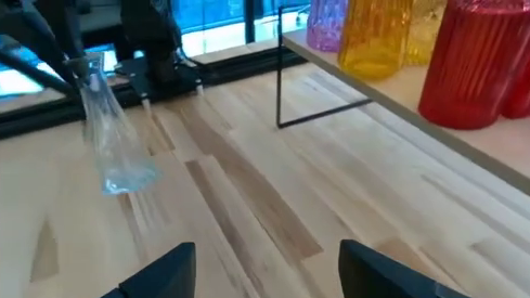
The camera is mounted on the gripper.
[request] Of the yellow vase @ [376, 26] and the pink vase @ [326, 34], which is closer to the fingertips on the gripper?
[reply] yellow vase
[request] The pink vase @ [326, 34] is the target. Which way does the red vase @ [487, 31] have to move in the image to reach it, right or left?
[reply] left
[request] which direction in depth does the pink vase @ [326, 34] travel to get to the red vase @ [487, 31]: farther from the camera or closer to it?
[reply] closer
